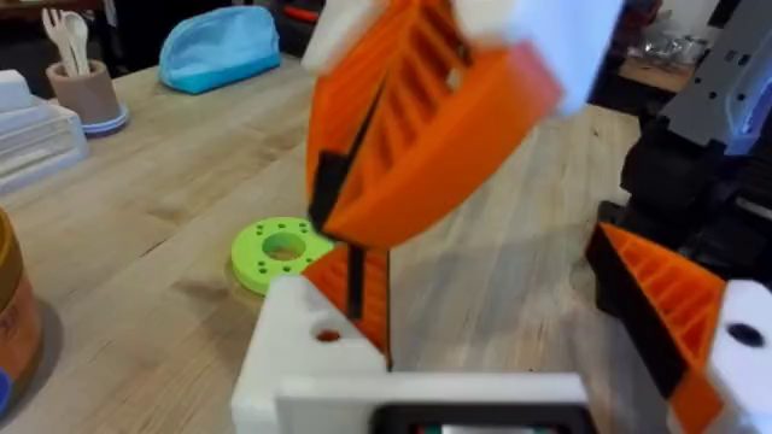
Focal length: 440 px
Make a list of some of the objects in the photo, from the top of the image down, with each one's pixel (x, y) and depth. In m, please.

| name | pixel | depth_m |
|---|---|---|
| wooden fork | [53, 28] | 0.493 |
| light blue pouch | [218, 47] | 0.665 |
| brown cup | [92, 97] | 0.497 |
| blue white coaster | [105, 128] | 0.513 |
| clear plastic box | [48, 139] | 0.448 |
| green round disc | [265, 250] | 0.392 |

